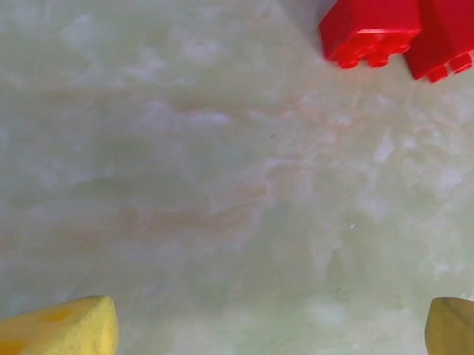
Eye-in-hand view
> Does the small red plastic brick at (373, 24) lie within pixel columns width / 2 to width?
[A] no
[B] yes
B
> If I pad the canvas so the small red plastic brick at (373, 24) ends up centred, which side needs no padding, right or left?
[A] right
[B] left
B
